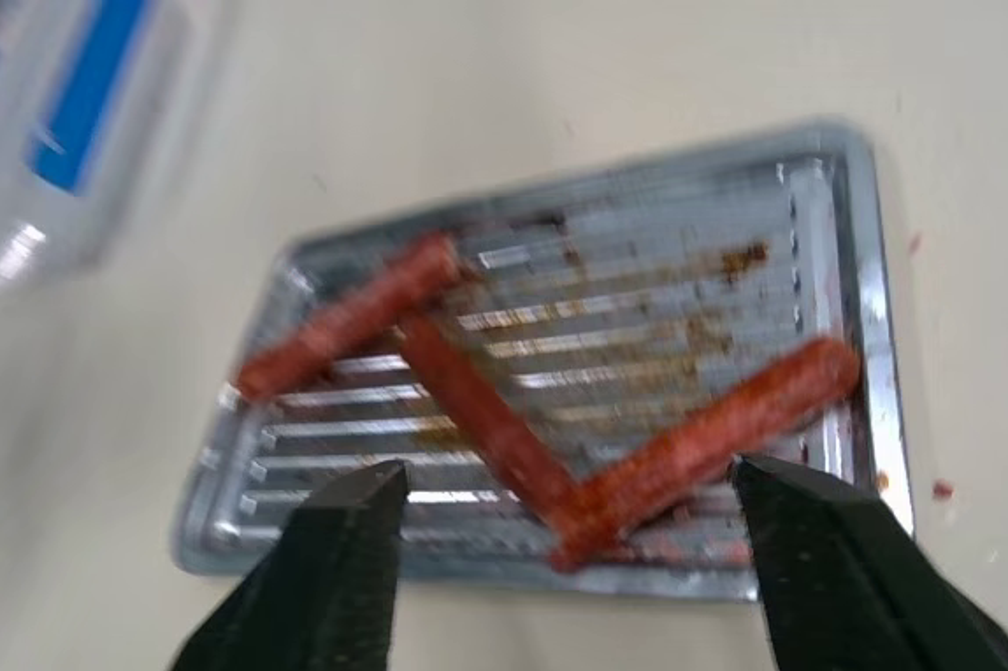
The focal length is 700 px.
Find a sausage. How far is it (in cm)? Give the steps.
Pixel: (429, 267)
Edge pixels: (241, 391), (455, 249)
Size in pixels = sqrt((455 - 241)**2 + (391 - 249)**2) = 257 px
Real size ~ 9.5 cm
Distance = focal length * real size / size in pixels = 700 * 9.5 / 257 = 25.9 cm
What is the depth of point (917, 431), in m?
0.179
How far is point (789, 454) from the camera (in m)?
0.186
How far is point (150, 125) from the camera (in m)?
0.395
